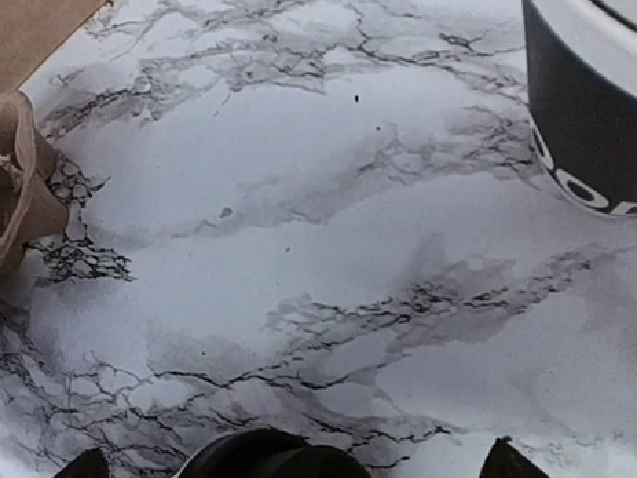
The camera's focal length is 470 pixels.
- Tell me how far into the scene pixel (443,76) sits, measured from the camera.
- 18.3 cm
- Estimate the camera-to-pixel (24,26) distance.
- 25.0 cm
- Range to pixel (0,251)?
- 18.3 cm
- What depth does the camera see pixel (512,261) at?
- 15.8 cm
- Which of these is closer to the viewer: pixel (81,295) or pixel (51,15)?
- pixel (81,295)
